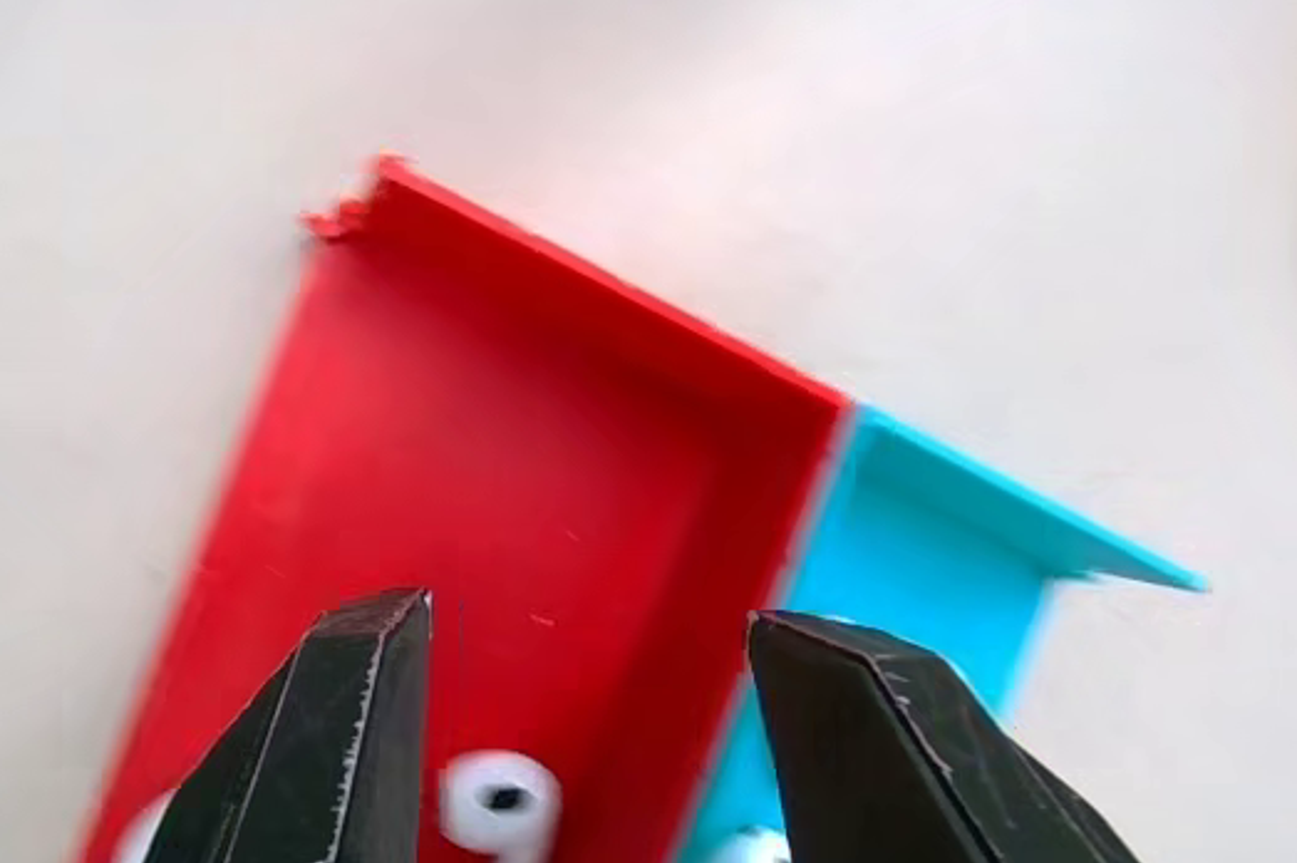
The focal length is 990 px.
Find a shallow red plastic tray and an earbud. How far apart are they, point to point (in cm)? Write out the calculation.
Shallow red plastic tray: pixel (492, 427), depth ≈ 14.4 cm
Earbud: pixel (497, 794), depth ≈ 15.2 cm
Difference across the image ≈ 5.6 cm
Depth difference = 15.2 − 14.4 = 0.8 cm
Distance = √(difference across the image² + depth difference²) = √(5.6² + 0.8²) = 5.7 cm
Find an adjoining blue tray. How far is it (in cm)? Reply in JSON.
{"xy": [931, 551], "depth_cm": 16.4}
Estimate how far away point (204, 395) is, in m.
0.14
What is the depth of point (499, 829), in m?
0.15
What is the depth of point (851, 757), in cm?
7.9
